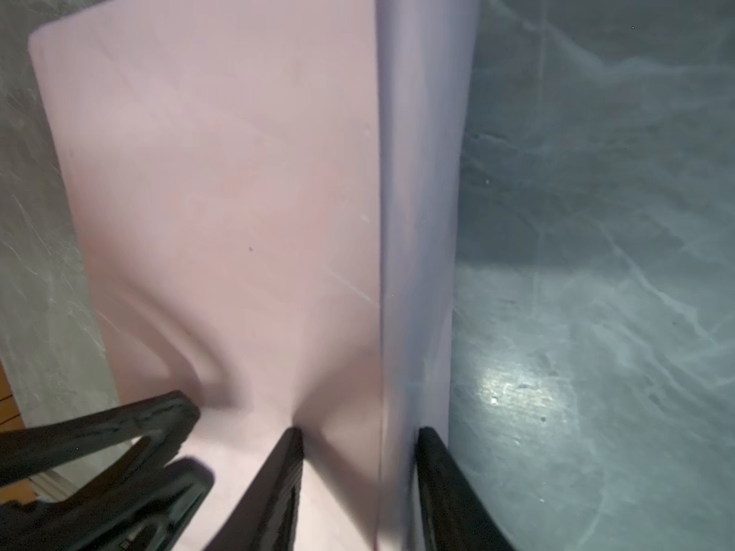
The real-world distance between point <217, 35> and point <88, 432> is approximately 11 cm.
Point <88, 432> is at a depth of 9 cm.
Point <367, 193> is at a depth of 6 cm.
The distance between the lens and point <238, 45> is 7 cm.
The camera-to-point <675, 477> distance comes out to 13 cm.
